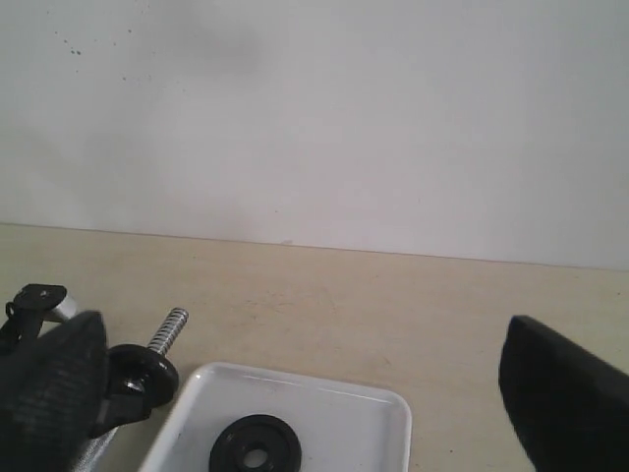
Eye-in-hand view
Query: What is the distance between the camera and the tray near [344, 424] in centimeters?
Result: The camera is separated from the tray near [344, 424] by 52.3 centimetres.
Query: is the tray near [344, 424] more right than the gripper fingers
Yes or no?
Result: Yes
